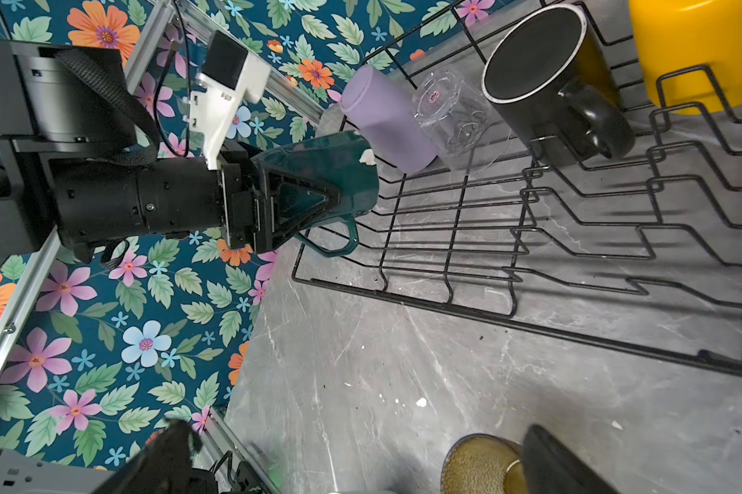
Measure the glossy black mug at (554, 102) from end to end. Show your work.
Physical size ≈ 12.1 cm
Opposite edges: (521, 21), (578, 160)
Size in the image = √((578 − 521)² + (160 − 21)²) = 150 px
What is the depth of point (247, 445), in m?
0.605
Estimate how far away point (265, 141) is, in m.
0.856
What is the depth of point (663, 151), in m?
0.268
